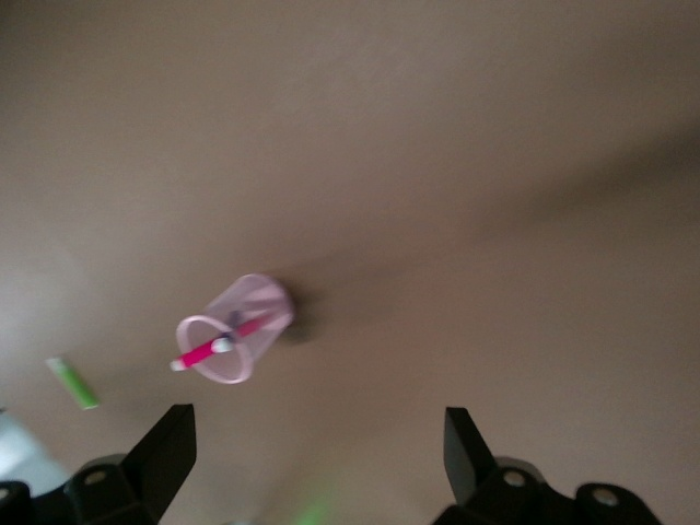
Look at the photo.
Prompt: Sideways, where's the magenta pen at (209, 351) compared to the fingertips (mm)?
Response: left: 145 mm

Prompt: How far does the hand have to reach forward to get level with the holder at (243, 327) (mm)?
Response: 292 mm

Prompt: Approach-axis distance from fingertips to the magenta pen at (209, 351), please. Use mm.
Response: 300 mm

Prompt: If the gripper were to line up with the holder at (243, 327), would it shift left or right?
Response: left

